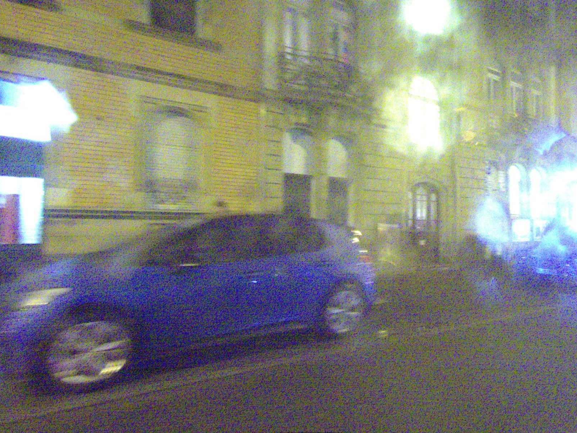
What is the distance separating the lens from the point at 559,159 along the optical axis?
1387 cm

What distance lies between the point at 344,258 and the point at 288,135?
4.86m

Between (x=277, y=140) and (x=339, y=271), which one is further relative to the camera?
(x=277, y=140)

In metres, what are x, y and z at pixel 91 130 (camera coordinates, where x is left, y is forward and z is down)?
(3.53, 6.68, -1.48)

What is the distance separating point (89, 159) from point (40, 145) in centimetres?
77

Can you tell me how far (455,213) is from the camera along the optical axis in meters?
11.1

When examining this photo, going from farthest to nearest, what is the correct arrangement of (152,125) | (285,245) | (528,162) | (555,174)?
(555,174) > (528,162) > (152,125) > (285,245)

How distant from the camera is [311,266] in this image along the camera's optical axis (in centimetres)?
425

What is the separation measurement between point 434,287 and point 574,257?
3.30m

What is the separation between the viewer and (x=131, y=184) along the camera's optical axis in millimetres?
6946

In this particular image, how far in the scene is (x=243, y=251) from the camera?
3.90 metres

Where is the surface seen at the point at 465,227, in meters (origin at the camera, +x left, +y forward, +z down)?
(-5.83, 11.31, 0.36)

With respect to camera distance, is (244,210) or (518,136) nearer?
(244,210)

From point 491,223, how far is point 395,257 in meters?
4.00

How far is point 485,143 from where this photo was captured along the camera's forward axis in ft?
38.6

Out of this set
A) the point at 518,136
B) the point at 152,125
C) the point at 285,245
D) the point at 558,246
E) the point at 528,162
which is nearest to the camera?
the point at 285,245

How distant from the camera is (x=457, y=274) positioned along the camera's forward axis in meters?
9.99

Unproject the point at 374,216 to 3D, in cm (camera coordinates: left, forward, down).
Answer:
(-235, 959, 1)

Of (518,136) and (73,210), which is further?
(518,136)

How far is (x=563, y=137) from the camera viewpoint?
550 inches

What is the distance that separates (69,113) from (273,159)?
3.90 metres

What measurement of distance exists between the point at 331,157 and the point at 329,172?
378 mm

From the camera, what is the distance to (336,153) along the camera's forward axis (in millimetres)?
9334
